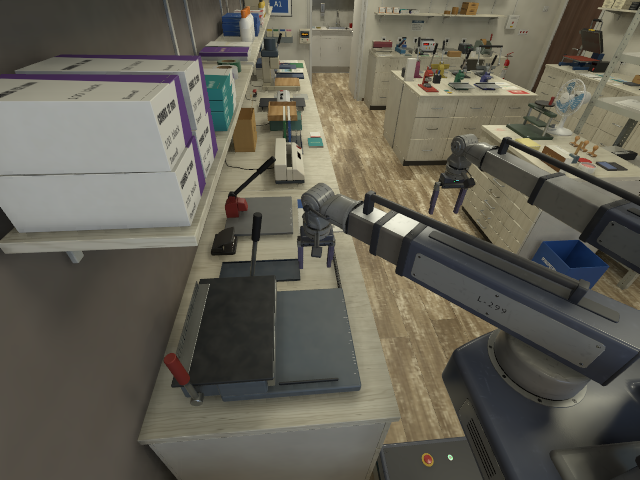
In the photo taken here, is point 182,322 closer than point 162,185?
No

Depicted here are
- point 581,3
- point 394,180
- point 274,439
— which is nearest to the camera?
point 274,439

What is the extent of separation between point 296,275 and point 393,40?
576.8cm

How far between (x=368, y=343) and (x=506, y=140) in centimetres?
72.2

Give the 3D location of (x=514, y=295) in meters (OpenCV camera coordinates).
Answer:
(0.280, 0.080, 0.462)

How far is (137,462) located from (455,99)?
391.6cm

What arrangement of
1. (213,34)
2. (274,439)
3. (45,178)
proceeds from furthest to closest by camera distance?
(213,34), (274,439), (45,178)

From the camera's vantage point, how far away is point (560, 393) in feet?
1.56

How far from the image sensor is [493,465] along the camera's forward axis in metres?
0.45

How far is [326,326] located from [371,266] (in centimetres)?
158.2

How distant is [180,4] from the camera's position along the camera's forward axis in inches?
51.98

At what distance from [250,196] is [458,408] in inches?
57.49

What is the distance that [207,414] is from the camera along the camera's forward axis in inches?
34.60

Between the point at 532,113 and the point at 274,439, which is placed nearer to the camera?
the point at 274,439

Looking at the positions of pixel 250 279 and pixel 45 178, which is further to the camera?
pixel 250 279

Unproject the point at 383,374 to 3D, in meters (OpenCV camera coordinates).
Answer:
(0.194, 0.411, 0.980)

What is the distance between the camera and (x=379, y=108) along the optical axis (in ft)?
18.81

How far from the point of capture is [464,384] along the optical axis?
1.707ft

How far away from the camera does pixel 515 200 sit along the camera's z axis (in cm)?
239.2

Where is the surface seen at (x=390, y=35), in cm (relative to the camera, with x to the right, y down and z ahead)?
(121.5, -352.5, 552.2)

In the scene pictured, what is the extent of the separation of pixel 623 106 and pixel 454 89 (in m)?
1.64

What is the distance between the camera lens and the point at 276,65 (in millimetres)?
3342

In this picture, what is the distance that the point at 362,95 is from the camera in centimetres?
610.4
